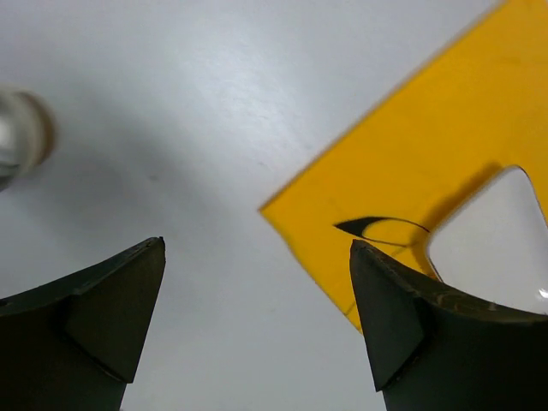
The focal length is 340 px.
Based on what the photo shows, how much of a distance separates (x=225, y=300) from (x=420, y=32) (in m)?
0.35

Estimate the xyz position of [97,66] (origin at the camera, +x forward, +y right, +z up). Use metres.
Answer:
(0.273, -0.140, 0.117)

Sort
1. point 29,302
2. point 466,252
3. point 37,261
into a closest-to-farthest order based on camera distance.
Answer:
point 29,302, point 37,261, point 466,252

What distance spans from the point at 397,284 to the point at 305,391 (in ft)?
1.36

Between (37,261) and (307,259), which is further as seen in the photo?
(307,259)

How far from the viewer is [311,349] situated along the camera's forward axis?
42.4cm

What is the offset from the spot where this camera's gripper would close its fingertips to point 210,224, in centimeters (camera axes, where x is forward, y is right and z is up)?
(19.0, -5.2, 0.1)

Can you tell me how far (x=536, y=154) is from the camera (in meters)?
0.42

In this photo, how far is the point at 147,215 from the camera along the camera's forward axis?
32.1 cm

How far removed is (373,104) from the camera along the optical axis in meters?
0.35

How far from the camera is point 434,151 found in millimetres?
382

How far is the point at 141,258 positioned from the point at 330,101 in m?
0.27

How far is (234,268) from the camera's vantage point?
36.1 cm

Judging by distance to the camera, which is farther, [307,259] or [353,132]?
[307,259]

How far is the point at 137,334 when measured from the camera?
12.1 cm

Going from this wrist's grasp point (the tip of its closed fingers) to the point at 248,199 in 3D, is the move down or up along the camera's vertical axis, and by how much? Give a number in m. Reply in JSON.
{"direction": "up", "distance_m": 0.026}

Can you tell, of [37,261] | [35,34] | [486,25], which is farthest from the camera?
[486,25]

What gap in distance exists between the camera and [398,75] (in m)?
0.34

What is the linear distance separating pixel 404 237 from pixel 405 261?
3.4 cm

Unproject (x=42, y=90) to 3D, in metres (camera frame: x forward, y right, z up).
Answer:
(0.269, -0.182, 0.096)

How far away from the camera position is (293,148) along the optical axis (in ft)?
1.11

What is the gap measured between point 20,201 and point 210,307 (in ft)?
0.68

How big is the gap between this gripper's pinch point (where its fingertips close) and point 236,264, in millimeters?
217

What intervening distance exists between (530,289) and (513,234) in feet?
0.32

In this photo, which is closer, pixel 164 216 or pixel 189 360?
pixel 164 216

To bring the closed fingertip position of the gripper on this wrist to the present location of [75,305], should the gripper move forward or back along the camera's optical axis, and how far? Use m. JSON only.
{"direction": "back", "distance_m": 0.067}

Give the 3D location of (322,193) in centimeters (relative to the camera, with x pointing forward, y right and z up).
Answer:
(36.1, 5.9, 1.7)
